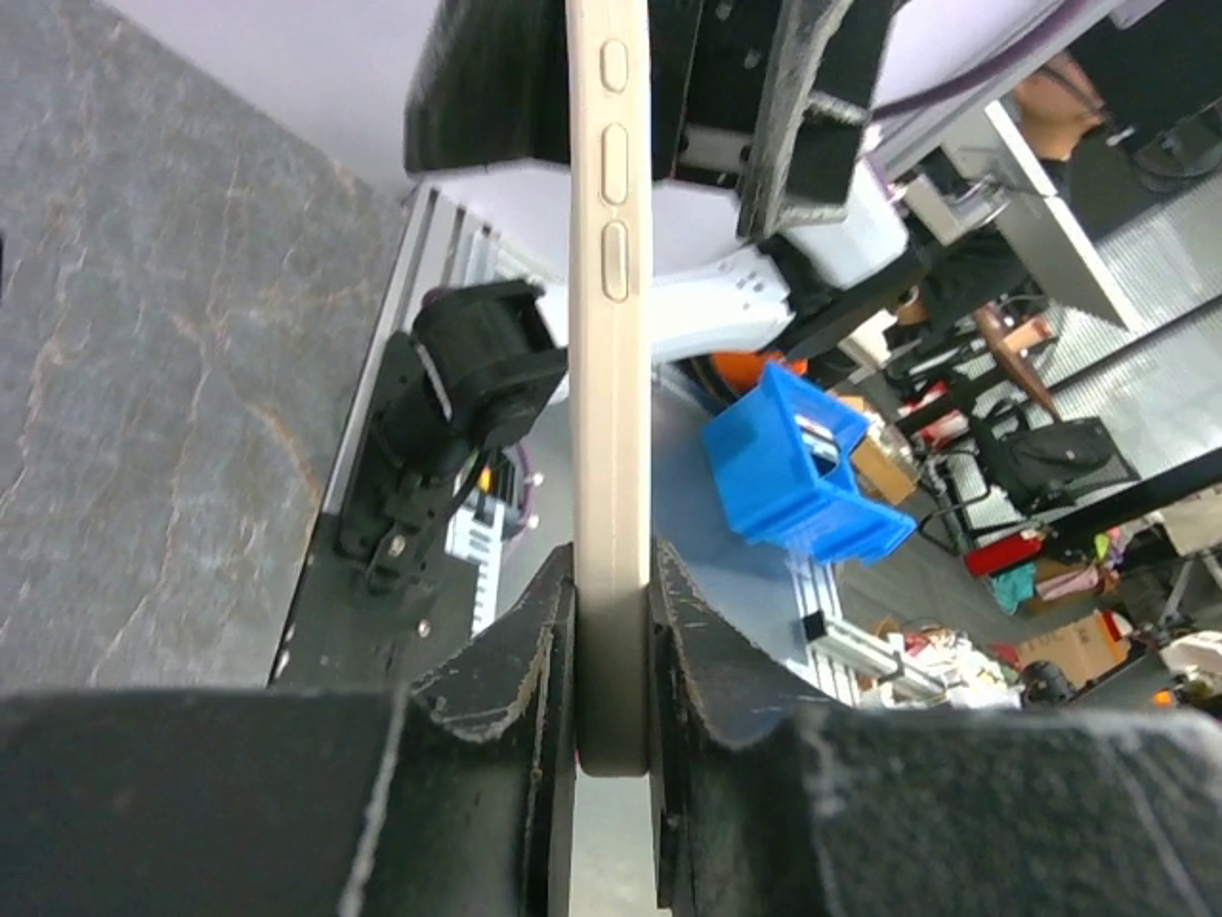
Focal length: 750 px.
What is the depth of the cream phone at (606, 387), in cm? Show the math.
Actual size ≈ 1.2 cm
Endpoints: (572, 388), (648, 387)
Apparent size = √((648 - 572)² + (388 - 387)²) = 76 px
Distance = focal length · actual size / apparent size = 750 · 1.2 / 76 = 11.8 cm
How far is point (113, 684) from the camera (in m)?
0.331
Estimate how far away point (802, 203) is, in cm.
18.8
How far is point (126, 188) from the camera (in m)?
0.466
